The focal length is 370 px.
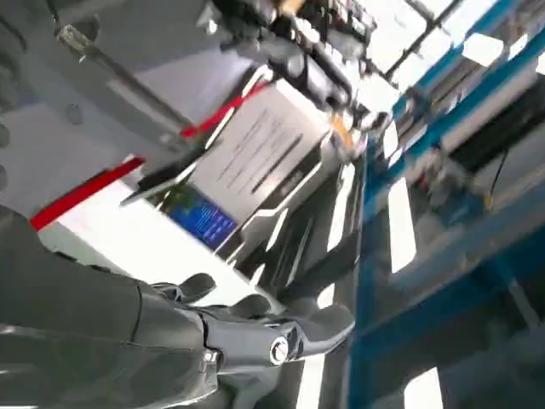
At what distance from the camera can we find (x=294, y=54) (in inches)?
74.59

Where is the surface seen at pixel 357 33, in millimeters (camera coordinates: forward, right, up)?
(4081, 923, 1875)

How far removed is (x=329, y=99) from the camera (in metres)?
2.005

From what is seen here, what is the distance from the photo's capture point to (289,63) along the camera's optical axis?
191.1 centimetres

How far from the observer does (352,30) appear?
4.085m

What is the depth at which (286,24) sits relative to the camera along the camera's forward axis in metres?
2.079

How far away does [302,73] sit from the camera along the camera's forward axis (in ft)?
6.432

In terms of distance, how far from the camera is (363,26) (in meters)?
4.050

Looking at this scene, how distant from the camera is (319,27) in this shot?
4212 mm

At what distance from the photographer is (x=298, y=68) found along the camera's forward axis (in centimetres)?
193.3
